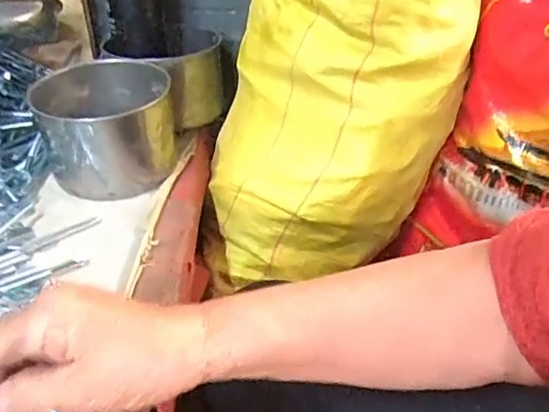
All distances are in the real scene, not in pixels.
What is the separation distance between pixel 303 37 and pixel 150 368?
0.35 meters

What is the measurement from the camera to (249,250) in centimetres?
59.9

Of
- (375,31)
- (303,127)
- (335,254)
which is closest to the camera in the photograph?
(375,31)

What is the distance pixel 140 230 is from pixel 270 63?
0.677ft

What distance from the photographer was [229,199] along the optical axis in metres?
0.60

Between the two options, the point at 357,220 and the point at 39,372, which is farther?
the point at 357,220

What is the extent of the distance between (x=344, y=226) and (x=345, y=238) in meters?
0.02

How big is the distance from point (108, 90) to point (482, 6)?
1.352 ft

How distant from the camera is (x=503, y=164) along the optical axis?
544mm

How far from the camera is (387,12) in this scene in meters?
0.49

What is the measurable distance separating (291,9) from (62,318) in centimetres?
36.3

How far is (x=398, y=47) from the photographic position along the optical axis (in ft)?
1.65

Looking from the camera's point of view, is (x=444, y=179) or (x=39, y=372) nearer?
(x=39, y=372)

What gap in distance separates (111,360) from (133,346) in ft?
0.04

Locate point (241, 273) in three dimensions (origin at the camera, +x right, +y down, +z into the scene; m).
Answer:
(-0.036, 0.073, 0.603)

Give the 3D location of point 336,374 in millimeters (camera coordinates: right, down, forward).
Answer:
(39, 104, 343)

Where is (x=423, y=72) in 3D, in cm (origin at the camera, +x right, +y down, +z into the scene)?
(14.2, -12.7, 52.4)

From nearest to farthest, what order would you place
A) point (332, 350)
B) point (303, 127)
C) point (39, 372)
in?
point (39, 372) → point (332, 350) → point (303, 127)

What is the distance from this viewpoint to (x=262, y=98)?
0.57m

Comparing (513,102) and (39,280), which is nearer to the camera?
(39,280)

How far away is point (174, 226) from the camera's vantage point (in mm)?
509

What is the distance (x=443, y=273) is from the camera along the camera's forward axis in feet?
1.14

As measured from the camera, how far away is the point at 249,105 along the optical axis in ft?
1.92
